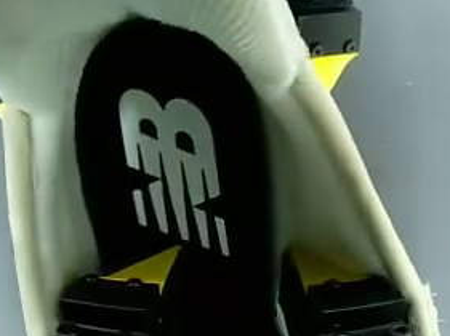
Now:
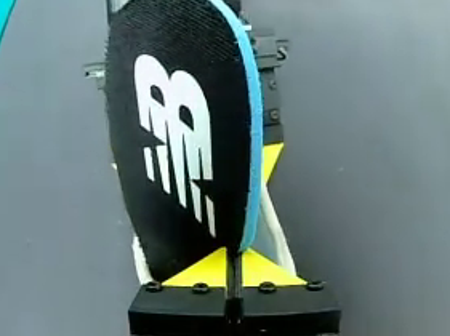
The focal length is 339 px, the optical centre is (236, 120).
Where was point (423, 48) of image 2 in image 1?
out of view
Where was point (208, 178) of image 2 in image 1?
moved
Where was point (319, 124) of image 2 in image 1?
[374, 7]
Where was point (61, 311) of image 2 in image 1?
out of view
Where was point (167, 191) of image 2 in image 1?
moved
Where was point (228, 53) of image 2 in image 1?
moved
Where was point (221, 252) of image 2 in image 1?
on the gripper
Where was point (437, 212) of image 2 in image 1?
out of view
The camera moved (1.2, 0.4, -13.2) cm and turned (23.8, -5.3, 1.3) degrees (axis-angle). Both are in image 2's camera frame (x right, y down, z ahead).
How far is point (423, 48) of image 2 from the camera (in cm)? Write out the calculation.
In image 1: out of view, so can't triangulate
Depth by eye ≈ 34.0 cm
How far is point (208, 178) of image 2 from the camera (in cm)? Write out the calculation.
In image 1: it moved, so can't triangulate
Depth by eye ≈ 10.8 cm
